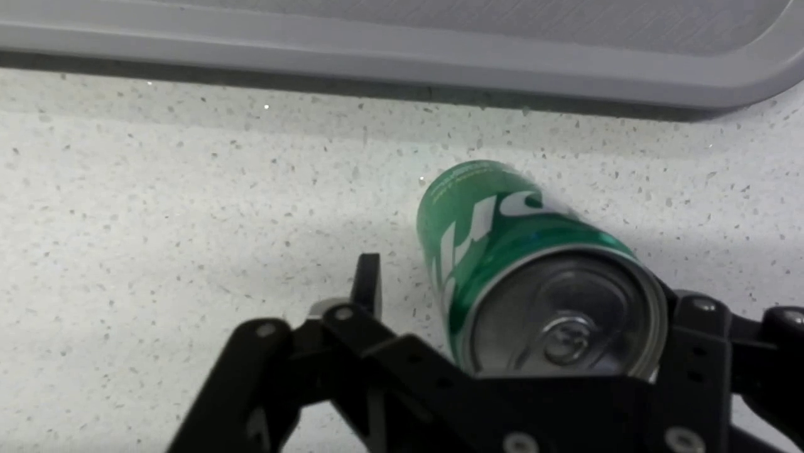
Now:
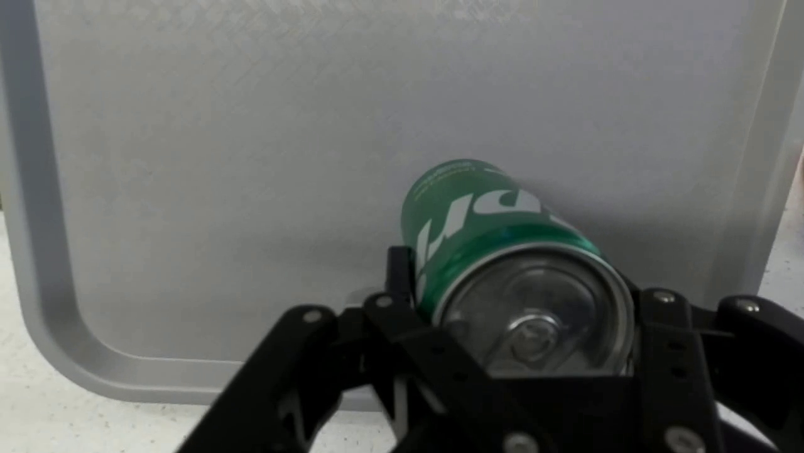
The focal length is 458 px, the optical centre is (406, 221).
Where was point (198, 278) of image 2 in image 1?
out of view
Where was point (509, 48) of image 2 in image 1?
out of view
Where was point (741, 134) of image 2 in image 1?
out of view
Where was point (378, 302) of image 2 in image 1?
on the gripper
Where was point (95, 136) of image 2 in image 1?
out of view
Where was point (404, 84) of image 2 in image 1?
out of view
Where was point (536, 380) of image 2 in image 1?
on the gripper
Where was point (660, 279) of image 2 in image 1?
out of view
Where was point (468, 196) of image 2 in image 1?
moved
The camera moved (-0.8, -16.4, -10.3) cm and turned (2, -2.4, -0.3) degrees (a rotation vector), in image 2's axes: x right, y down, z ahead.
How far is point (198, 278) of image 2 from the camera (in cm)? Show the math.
Same point in image 1: out of view, so can't triangulate
Depth: about 26.7 cm
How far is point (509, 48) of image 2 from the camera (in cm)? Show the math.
Same point in image 1: out of view, so can't triangulate
Depth: about 23.7 cm
